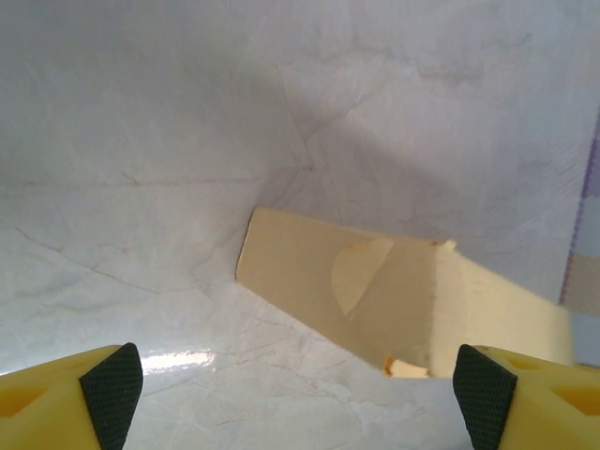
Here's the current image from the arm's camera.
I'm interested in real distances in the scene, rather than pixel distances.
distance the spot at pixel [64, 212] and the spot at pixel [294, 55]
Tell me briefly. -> Somewhere around 0.135 metres.
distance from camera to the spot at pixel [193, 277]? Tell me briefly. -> It's 0.179 metres away.
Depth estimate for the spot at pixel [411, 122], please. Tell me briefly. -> Depth: 0.261 metres.
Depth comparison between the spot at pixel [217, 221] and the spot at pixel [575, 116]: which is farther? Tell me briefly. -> My answer is the spot at pixel [575, 116].
